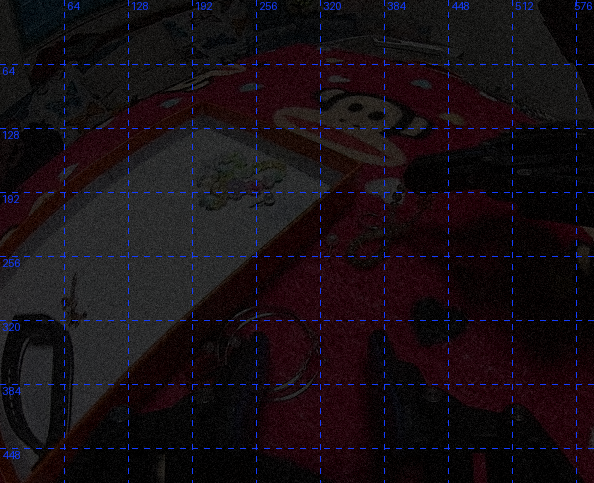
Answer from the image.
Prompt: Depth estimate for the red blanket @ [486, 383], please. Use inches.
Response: 4.5

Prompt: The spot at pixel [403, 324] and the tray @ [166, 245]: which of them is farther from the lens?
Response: tray @ [166, 245]

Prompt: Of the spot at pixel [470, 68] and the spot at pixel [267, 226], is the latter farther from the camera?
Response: no

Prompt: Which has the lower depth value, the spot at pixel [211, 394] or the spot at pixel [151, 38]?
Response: spot at pixel [211, 394]

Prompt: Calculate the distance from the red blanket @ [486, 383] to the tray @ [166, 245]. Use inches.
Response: 8.2

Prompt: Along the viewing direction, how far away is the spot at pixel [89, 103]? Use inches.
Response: 45.8

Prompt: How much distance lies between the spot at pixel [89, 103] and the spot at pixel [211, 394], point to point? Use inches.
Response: 68.3

